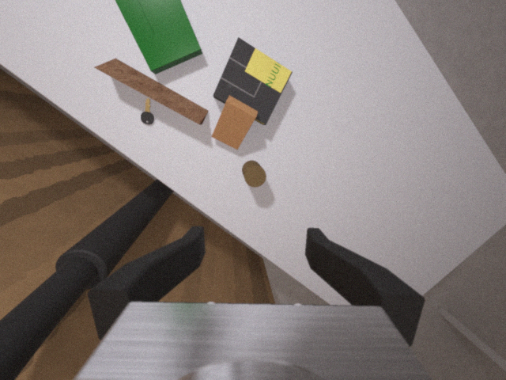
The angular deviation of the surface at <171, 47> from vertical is 90°.
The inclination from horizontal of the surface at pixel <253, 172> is 0°.
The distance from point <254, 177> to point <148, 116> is 206 mm.
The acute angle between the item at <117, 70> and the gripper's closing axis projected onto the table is 28°.
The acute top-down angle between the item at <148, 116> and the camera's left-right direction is 79°.
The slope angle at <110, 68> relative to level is 59°.
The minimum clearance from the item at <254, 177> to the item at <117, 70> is 102 mm.
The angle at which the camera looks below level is 72°.
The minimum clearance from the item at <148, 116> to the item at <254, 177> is 172 mm.
